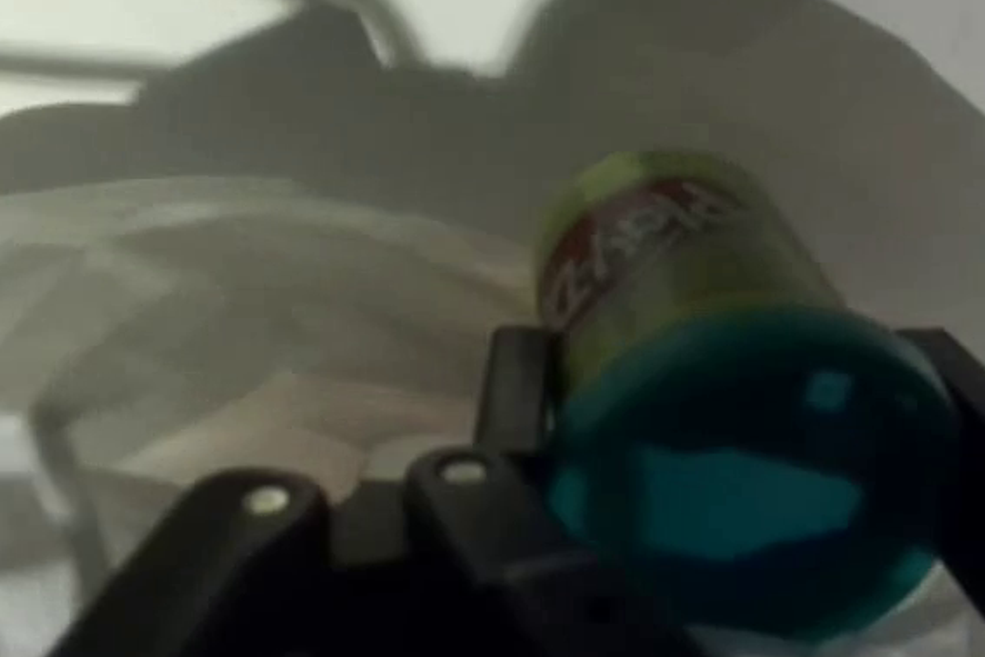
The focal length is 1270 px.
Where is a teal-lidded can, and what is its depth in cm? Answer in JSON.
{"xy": [753, 449], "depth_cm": 14.4}
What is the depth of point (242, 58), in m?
0.216
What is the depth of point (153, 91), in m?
0.219
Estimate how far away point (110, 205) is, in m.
0.223
